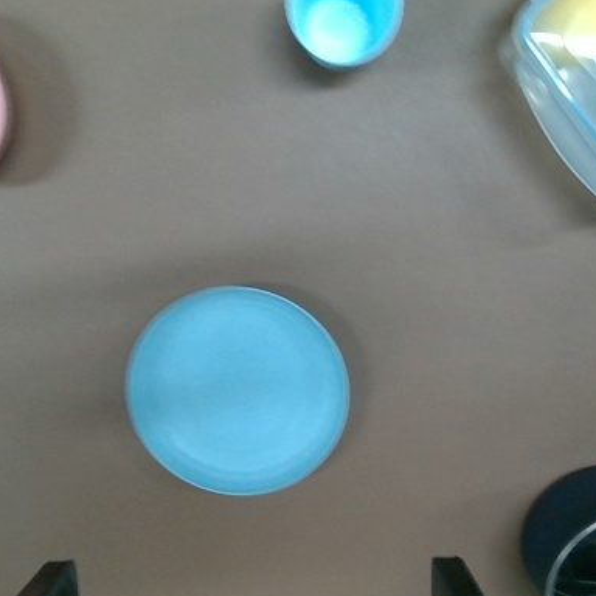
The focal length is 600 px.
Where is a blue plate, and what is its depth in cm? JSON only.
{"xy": [236, 384], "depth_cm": 56.5}
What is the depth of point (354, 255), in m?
0.533
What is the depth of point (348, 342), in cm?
55.5
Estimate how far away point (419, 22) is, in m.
0.482
